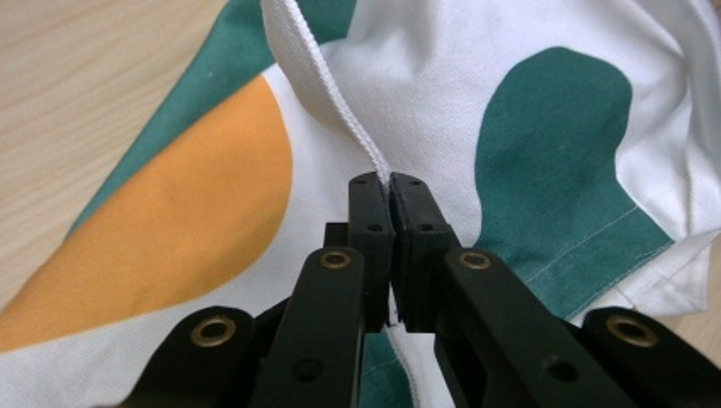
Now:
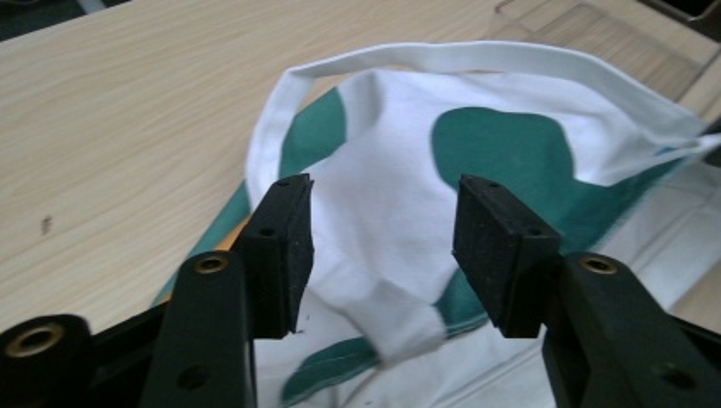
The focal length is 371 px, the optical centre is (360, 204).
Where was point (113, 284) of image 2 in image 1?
[30, 199]
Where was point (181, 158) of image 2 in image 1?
[117, 38]
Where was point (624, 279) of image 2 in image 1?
on the gripper
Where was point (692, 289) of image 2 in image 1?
out of view
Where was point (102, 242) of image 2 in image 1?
[12, 144]
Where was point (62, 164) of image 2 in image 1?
out of view
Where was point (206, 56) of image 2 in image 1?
out of view
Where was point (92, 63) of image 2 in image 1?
out of view
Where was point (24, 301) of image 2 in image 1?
out of view
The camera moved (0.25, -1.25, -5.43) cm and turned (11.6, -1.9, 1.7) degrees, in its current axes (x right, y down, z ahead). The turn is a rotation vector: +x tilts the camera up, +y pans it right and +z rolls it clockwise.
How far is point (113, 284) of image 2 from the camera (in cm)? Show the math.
Match in image 1: (30, 199)
Lens distortion: small
With the camera's turn undone = (30, 199) rotated by (-11.6, 1.9, -1.7) degrees = (46, 284)
Shift in x = 46 - 113 = -67 px
Pixels from centre = 46 - 360 = -314 px
Depth = (focal length * move right - pixels from centre * move ahead) / shift = (371 * 0.25 - (-314) * (-5.43)) / (-67) = (92.75 - 1705.02) / (-67) = -1612.27 / (-67) = 24.1 cm
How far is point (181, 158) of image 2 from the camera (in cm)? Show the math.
Match in image 1: (117, 38)
Lens distortion: small
With the camera's turn undone = (117, 38) rotated by (-11.6, 1.9, -1.7) degrees = (145, 130)
Shift in x = 145 - 181 = -36 px
Pixels from centre = 145 - 360 = -215 px
Depth = (focal length * move right - pixels from centre * move ahead) / shift = (371 * 0.25 - (-215) * (-5.43)) / (-36) = (92.75 - 1167.45) / (-36) = -1074.7 / (-36) = 29.9 cm
